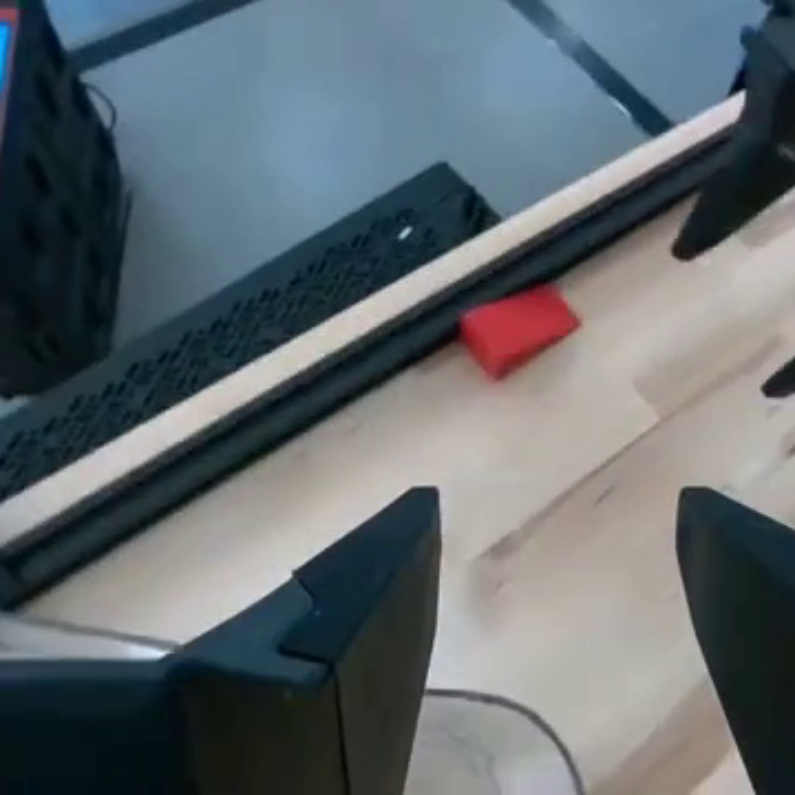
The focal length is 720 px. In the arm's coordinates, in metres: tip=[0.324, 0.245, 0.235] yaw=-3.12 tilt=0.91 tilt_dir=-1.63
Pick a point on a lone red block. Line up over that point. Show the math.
Lone red block: pixel (517, 332)
Going straight down, the gripper lands at: (467, 728)
Offset right in the image ~ 0.020 m
Offset up in the image ~ 0.175 m
Image right, in the arm's axes = (cos(yaw), sin(yaw)) = (cos(-3.12), sin(-3.12)) = (-1.000, -0.022)
Image up, in the arm's axes = (-sin(yaw), cos(yaw)) = (0.022, -1.000)
Move = offset right * image right + offset up * image up = 0.020 * (-1.000, -0.022) + 0.175 * (0.022, -1.000) = (-0.016, -0.175) m
Goal = tip + move = (0.324, 0.245) + (-0.016, -0.175) = (0.308, 0.070) m
Distance to move = sqrt((-0.016)**2 + (-0.175)**2) = 0.176 m
Lined up before the move (within 0.02 m)? 0.176 >= 0.02, so no
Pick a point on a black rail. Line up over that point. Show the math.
Black rail: pixel (246, 451)
Going straight down, the gripper lands at: (467, 728)
Offset right in the image ~ -0.103 m
Offset up in the image ~ 0.109 m
Image right, in the arm's axes = (cos(yaw), sin(yaw)) = (cos(-3.12), sin(-3.12)) = (-1.000, -0.022)
Image up, in the arm's axes = (-sin(yaw), cos(yaw)) = (0.022, -1.000)
Move = offset right * image right + offset up * image up = -0.103 * (-1.000, -0.022) + 0.109 * (0.022, -1.000) = (0.105, -0.107) m
Goal = tip + move = (0.324, 0.245) + (0.105, -0.107) = (0.429, 0.138) m
Distance to move = sqrt(0.105**2 + (-0.107)**2) = 0.150 m
Lined up before the move (within 0.02 m)? 0.150 >= 0.02, so no
